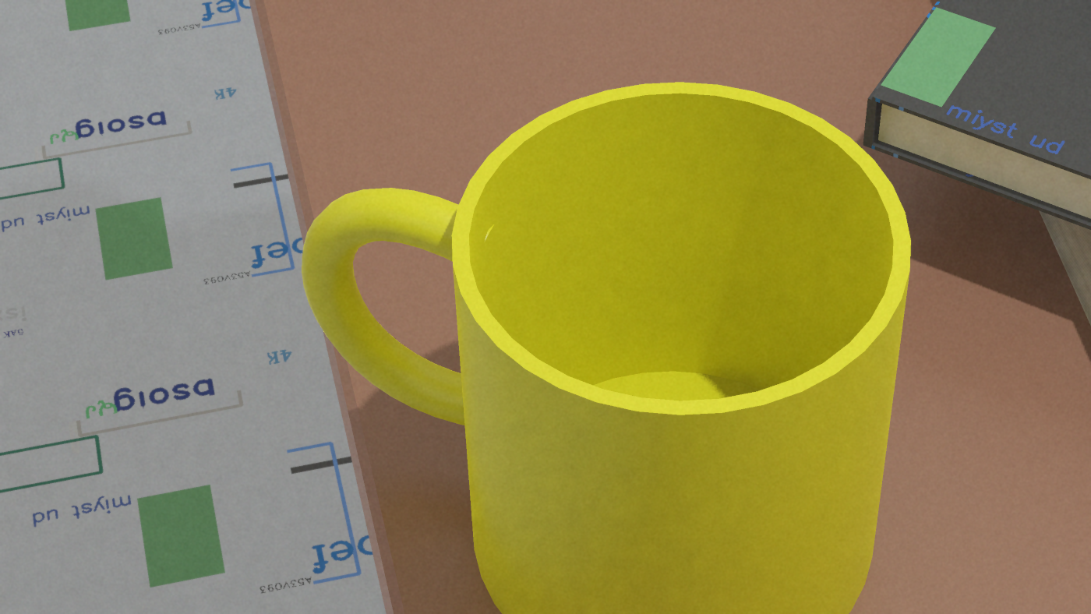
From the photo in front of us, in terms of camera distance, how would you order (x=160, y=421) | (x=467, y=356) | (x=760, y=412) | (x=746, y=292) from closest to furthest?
(x=760, y=412), (x=467, y=356), (x=746, y=292), (x=160, y=421)

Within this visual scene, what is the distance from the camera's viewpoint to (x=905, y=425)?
495 mm

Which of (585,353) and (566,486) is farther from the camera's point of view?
(585,353)

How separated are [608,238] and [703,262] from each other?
0.82 inches

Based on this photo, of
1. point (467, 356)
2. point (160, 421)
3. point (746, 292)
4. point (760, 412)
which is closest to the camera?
point (760, 412)

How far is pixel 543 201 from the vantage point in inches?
17.74

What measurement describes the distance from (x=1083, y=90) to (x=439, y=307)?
0.143m

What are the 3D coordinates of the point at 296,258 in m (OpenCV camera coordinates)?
(-0.178, -0.035, 1.722)

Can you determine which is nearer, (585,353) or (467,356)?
(467,356)

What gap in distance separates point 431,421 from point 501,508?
64 mm

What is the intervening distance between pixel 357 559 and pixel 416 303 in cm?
103.9

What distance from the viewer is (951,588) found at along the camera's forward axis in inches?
18.41

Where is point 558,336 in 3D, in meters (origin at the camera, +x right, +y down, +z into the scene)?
(0.003, 0.006, 0.482)

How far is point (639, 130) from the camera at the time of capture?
1.473 ft

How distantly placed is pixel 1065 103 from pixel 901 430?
75mm

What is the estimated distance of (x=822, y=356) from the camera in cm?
47.4

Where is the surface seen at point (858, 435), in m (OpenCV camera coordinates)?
(0.054, 0.022, 0.418)

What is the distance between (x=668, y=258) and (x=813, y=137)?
0.164 ft

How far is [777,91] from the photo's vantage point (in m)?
0.563

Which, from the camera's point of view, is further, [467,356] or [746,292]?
[746,292]

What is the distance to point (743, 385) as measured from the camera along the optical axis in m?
0.498

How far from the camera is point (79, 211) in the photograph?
5.770ft

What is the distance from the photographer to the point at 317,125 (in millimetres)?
559
